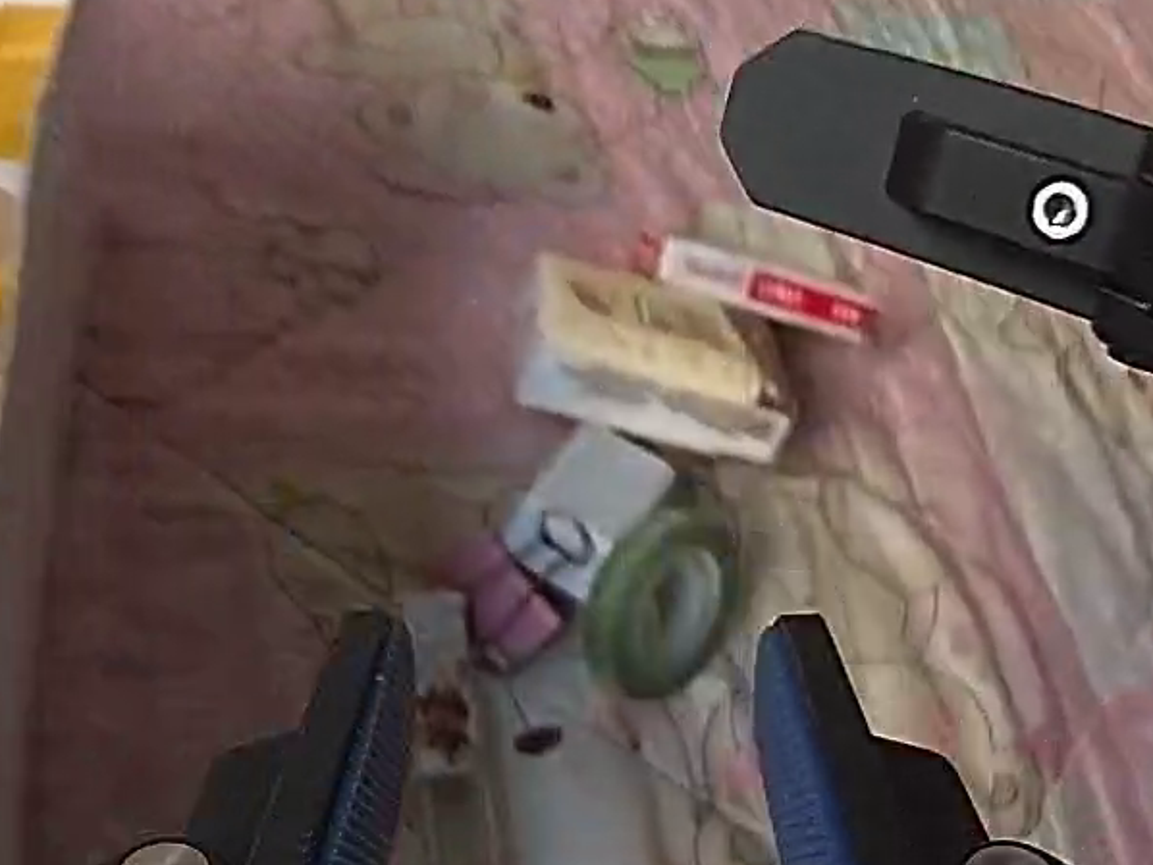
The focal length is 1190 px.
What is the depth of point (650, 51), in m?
0.471
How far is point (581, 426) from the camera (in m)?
0.346
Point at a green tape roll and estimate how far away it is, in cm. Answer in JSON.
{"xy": [658, 613], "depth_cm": 29.6}
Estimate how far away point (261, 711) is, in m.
0.265
